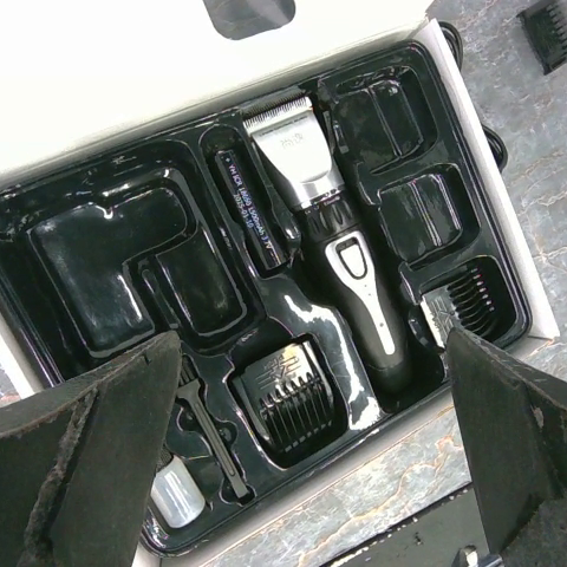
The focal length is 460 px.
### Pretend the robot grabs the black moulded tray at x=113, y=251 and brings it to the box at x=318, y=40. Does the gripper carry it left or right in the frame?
Right.

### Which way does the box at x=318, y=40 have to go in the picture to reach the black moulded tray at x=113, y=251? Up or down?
Down.

